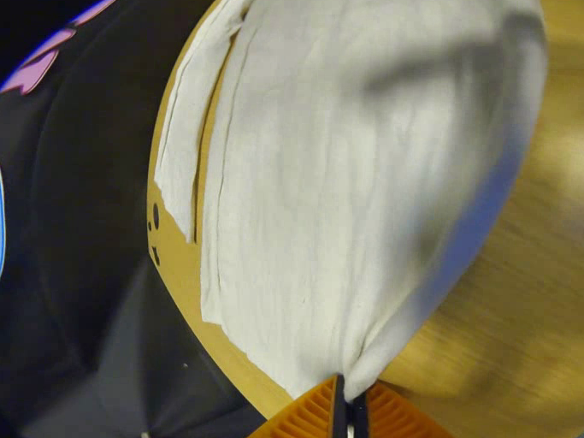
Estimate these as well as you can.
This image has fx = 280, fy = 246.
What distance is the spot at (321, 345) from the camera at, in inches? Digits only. 5.5
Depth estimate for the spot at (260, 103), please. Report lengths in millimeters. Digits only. 183
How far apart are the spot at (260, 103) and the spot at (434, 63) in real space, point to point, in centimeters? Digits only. 13.1
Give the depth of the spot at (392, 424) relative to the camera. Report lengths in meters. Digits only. 0.069
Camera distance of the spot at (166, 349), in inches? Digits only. 22.9
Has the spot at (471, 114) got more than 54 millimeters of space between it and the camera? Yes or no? yes
